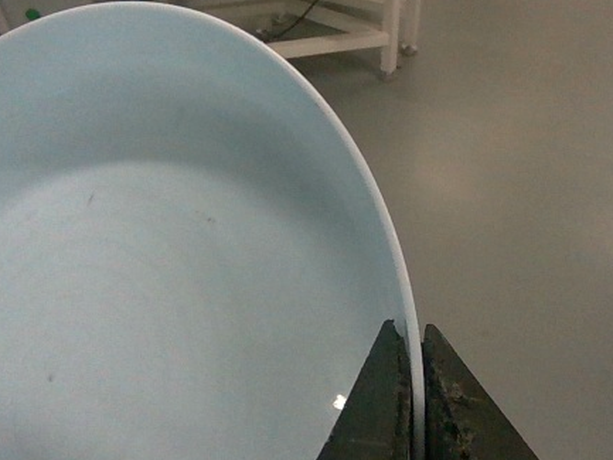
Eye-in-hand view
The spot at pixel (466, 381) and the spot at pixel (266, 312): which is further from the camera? The spot at pixel (266, 312)
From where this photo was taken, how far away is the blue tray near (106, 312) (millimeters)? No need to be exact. 139 mm
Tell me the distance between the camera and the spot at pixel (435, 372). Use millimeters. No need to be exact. 81 mm
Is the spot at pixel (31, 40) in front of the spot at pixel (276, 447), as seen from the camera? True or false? False
